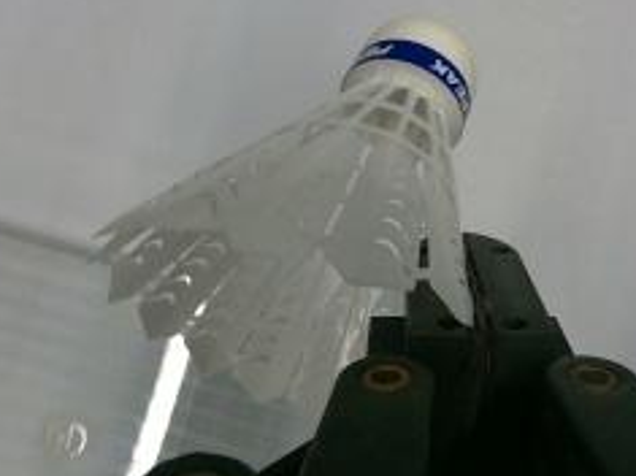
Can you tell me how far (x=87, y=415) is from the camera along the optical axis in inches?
10.09

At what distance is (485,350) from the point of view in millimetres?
82

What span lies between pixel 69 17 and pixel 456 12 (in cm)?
17.3

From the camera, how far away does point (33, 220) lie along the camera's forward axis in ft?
0.895

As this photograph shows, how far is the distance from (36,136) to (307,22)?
0.422 ft

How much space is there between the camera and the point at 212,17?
27.4 cm

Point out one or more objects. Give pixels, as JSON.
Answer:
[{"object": "shuttlecock", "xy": [328, 225]}]

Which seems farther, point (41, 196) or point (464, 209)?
point (41, 196)

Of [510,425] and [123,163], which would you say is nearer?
[510,425]

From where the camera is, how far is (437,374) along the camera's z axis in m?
0.081

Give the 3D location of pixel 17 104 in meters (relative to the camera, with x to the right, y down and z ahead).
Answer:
(-0.130, -0.059, 0.282)

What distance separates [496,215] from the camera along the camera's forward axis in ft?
0.788

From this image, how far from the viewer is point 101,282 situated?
0.263 meters

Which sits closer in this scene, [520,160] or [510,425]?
[510,425]

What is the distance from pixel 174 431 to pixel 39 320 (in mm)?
75

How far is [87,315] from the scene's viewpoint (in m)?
0.262

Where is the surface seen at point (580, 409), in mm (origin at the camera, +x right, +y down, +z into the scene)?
(31, 20, 64)

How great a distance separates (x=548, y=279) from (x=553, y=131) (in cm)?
6.4
